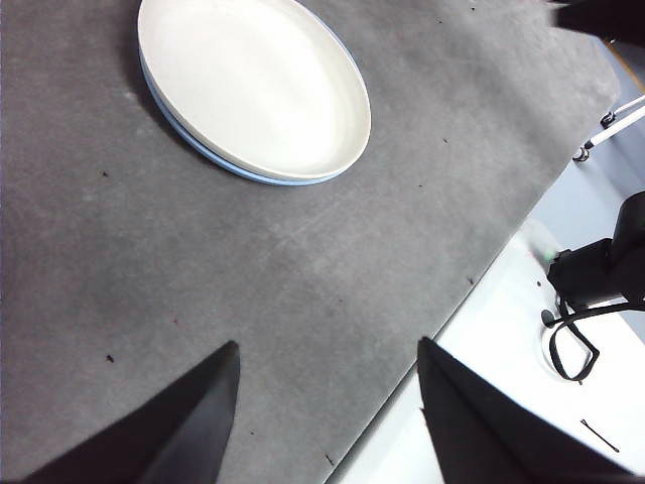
From this vantage point, how far off is the spot at column 499, row 346?
(1) 27.2 centimeters
(2) 43.2 centimeters
(3) 17.1 centimeters
2
Which of the spot at column 113, row 154 and the white plate @ column 252, row 87 is at the front, depth-wise?
(1) the spot at column 113, row 154
(2) the white plate @ column 252, row 87
1
distance the spot at column 11, row 446 and the white plate @ column 252, row 87
(1) 17.2 centimeters
(2) 5.5 centimeters
(3) 9.7 centimeters
(4) 30.4 centimeters
4
Is the spot at column 371, row 283 at a shallower depth than the spot at column 11, row 446?
(1) No
(2) Yes
1
From where the camera sits, does the spot at column 477, row 214 lie nearer than the spot at column 71, row 20?
(1) No
(2) Yes
1
